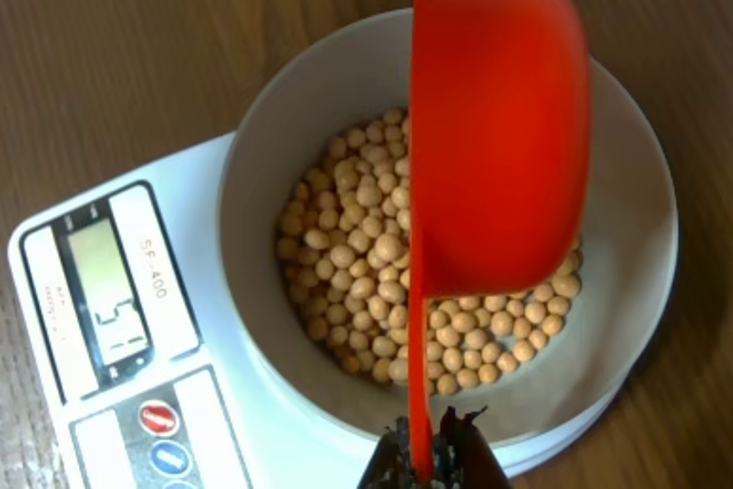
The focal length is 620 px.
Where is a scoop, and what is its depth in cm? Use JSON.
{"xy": [501, 85], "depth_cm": 9.6}
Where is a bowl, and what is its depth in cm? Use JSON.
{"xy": [346, 78], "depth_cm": 18.2}
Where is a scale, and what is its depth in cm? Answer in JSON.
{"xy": [216, 474], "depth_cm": 20.4}
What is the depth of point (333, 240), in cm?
18.6
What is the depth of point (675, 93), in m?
0.257
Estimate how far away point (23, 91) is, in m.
0.257
